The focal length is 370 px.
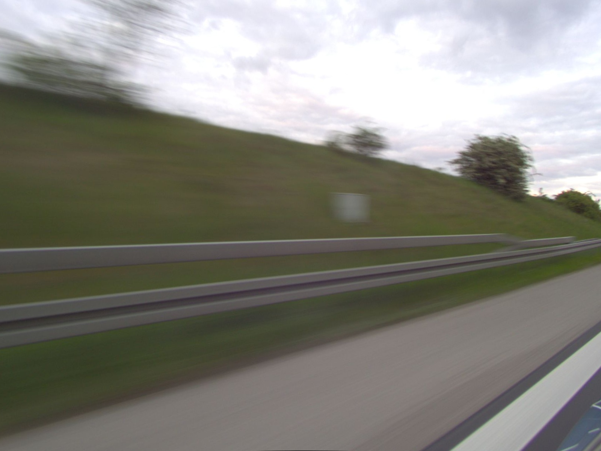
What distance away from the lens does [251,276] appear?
746cm

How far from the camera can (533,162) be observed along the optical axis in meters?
32.6

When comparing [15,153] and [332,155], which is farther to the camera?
[332,155]

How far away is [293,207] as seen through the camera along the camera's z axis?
11591 millimetres

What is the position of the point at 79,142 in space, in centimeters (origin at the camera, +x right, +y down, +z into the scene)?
(-605, -218, 1024)

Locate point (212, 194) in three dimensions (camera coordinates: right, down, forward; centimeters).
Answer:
(-244, -83, 1033)

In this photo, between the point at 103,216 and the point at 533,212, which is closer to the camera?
the point at 103,216

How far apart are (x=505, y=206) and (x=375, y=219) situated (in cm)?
1629

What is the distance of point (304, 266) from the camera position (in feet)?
27.7

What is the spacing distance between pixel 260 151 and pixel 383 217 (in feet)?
20.2

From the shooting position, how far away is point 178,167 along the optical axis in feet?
37.0

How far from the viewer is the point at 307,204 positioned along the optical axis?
1235 cm

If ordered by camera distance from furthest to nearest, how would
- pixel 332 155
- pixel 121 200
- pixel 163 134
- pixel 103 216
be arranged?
pixel 332 155, pixel 163 134, pixel 121 200, pixel 103 216

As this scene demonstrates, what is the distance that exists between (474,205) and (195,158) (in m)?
16.7

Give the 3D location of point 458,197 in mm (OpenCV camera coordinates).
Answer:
(9614, -1645, 22535)

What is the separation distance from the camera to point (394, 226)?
534 inches

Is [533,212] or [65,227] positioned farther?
[533,212]

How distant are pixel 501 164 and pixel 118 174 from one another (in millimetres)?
30801

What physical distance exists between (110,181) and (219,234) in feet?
9.73

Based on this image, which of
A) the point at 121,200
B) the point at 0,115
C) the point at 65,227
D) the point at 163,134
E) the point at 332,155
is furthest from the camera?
the point at 332,155

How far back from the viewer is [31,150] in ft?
29.6

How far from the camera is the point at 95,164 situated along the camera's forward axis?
9.73m

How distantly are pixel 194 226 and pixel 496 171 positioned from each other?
3078cm
